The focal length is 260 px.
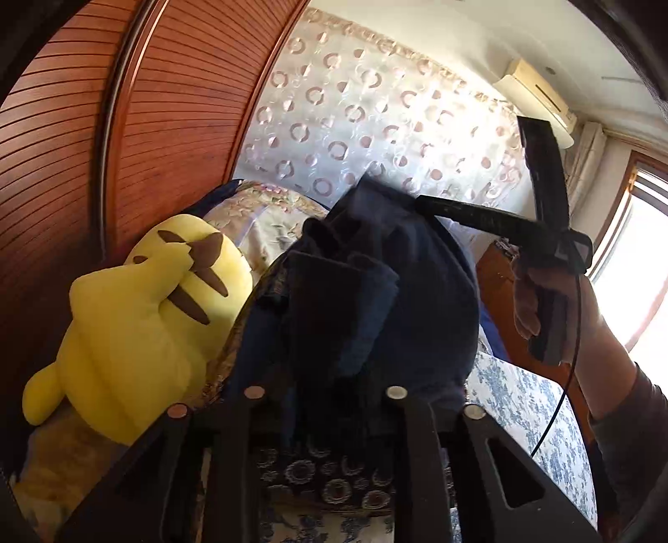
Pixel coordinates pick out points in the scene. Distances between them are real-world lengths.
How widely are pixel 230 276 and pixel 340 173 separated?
1785 millimetres

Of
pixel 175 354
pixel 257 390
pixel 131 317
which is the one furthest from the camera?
pixel 175 354

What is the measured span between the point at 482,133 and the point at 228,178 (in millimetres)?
1978

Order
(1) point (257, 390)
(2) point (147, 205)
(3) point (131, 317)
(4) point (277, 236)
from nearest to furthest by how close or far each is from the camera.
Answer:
(1) point (257, 390), (3) point (131, 317), (2) point (147, 205), (4) point (277, 236)

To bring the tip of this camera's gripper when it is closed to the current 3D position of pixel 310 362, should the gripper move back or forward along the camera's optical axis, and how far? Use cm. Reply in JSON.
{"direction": "back", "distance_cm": 3.8}

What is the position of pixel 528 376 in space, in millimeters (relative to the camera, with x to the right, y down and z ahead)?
(417, 199, 390)

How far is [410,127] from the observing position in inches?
66.78

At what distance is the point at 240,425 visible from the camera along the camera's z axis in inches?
2.48

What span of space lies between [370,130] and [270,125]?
79.6 cm

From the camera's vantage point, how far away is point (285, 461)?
0.293 feet

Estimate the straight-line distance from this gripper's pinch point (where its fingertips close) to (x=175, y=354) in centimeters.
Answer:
23.4

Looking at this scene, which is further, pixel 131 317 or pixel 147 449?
pixel 131 317

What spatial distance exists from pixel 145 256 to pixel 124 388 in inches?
7.94

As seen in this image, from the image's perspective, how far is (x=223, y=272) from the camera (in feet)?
1.285

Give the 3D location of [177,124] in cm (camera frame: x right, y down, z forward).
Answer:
(-41.9, -43.4, 52.7)

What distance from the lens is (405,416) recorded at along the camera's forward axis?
6.6 centimetres

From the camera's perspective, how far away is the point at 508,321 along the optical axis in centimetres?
162.6

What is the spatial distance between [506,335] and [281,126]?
2397 millimetres

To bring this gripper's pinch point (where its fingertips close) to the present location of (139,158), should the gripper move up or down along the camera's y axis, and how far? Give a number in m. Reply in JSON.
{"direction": "up", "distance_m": 0.332}

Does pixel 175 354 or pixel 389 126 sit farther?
pixel 389 126

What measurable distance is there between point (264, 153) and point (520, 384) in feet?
7.166

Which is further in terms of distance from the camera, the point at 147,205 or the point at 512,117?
the point at 512,117

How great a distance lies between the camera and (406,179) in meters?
1.929

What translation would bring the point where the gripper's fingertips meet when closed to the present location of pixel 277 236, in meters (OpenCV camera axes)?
(-0.195, -0.204, 0.827)

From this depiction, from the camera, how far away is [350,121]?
5.649ft

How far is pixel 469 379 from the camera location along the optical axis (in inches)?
12.30

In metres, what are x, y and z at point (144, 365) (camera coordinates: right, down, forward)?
(-0.196, 0.090, 0.214)
